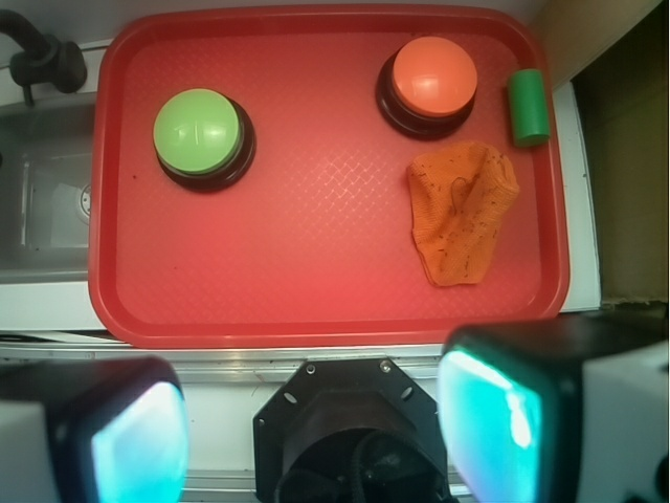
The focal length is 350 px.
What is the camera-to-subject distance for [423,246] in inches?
11.91

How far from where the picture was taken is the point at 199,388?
30.6 cm

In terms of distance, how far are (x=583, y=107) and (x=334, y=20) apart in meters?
0.260

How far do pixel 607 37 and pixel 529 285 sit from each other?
0.691ft

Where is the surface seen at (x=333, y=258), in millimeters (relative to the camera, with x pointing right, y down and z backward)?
(14, 2, -310)

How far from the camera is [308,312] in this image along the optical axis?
1.008 feet

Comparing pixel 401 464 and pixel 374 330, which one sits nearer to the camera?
pixel 401 464

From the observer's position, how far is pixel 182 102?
28.0 centimetres

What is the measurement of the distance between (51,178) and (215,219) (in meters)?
0.179

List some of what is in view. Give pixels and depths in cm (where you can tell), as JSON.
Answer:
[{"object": "domed orange button", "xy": [434, 74], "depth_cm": 28.5}, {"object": "crumpled orange mesh cloth", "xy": [459, 212]}]

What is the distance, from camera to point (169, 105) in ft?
0.919

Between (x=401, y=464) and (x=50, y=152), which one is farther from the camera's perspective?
(x=50, y=152)

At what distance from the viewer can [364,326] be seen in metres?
0.299

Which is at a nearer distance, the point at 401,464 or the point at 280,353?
the point at 401,464

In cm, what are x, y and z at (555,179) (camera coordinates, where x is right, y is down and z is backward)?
(21.0, -6.8, -29.4)

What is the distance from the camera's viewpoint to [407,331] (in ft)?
0.961

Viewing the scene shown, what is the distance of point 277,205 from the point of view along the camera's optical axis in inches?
12.33

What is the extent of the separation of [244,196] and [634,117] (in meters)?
0.353
